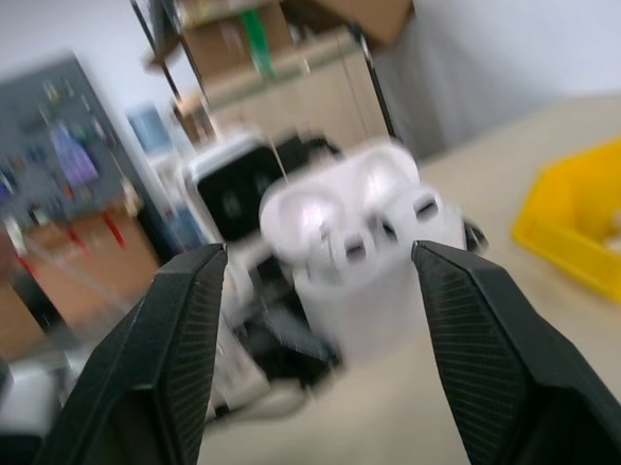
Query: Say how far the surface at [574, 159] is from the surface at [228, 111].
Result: around 33.0 in
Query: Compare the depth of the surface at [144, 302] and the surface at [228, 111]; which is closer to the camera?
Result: the surface at [144, 302]
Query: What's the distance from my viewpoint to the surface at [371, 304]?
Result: around 4.7 in
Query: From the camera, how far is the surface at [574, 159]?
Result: around 14.0 in
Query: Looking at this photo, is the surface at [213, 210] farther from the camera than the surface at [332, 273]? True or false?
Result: true
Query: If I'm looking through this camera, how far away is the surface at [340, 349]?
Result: around 5.1 in
